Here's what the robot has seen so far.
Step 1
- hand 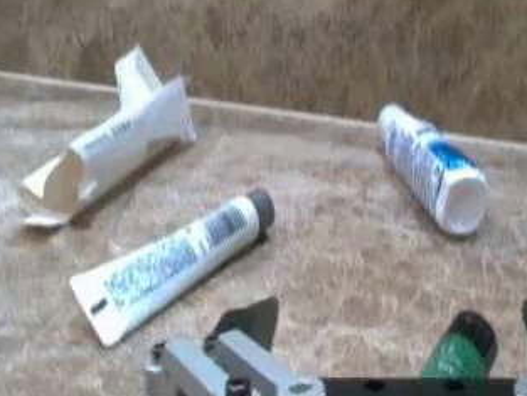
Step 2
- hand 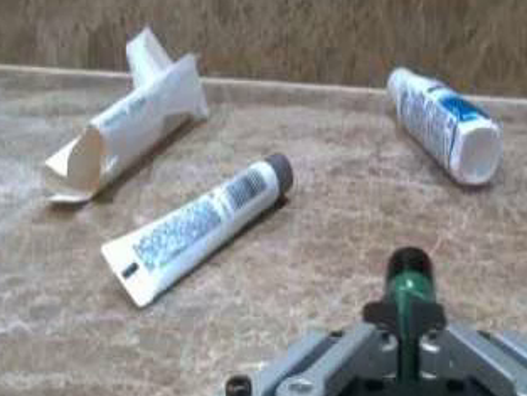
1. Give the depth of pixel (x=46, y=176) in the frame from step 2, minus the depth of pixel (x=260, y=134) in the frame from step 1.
-113mm
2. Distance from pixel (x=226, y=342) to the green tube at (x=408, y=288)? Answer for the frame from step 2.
84mm
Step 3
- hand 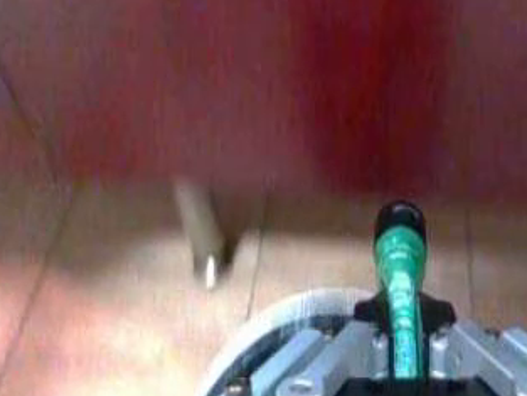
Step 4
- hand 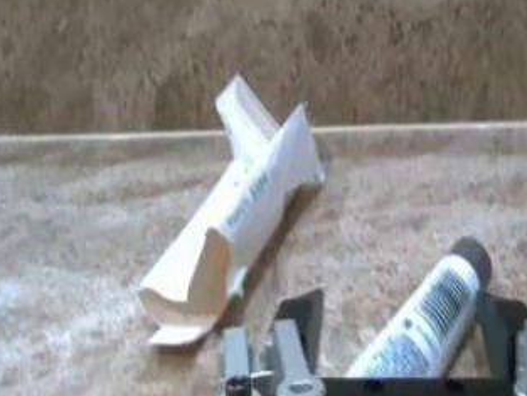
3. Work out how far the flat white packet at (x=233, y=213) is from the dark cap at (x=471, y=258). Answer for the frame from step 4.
106mm
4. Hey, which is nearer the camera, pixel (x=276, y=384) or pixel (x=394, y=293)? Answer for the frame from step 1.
pixel (x=276, y=384)
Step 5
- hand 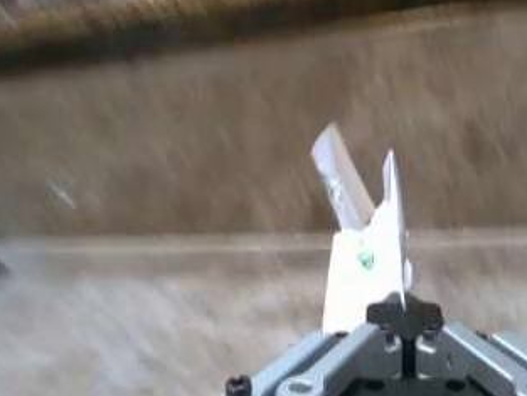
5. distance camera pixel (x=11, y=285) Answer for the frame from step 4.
320mm
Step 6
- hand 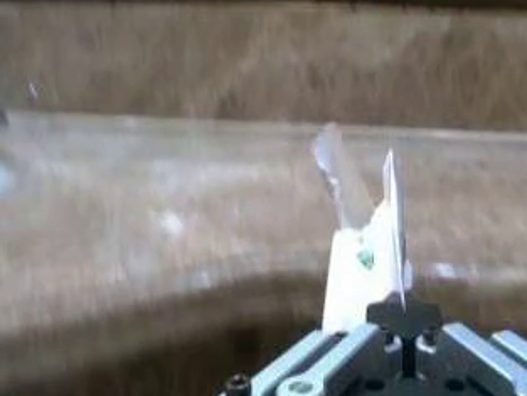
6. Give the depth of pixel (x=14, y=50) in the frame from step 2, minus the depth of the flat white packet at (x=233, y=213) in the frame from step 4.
346mm
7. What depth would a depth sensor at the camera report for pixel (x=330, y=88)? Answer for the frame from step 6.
761mm
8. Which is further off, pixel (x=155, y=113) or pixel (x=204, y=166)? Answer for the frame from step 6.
pixel (x=155, y=113)
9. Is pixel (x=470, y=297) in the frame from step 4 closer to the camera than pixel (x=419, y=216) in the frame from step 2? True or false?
true
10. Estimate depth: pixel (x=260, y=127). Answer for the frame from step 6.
787mm
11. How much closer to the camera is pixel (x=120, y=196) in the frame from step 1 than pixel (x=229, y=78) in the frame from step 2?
148mm
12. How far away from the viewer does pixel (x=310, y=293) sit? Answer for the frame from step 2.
280mm
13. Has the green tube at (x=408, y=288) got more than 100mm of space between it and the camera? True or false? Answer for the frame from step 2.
true
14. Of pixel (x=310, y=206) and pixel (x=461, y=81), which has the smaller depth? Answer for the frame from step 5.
pixel (x=461, y=81)
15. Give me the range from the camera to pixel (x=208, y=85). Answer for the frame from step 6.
808mm
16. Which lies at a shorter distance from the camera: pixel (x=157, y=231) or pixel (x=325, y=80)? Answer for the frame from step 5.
pixel (x=325, y=80)
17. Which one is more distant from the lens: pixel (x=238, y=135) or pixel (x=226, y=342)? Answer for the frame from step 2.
pixel (x=238, y=135)
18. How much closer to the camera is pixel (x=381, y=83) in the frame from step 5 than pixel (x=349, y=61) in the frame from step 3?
75mm
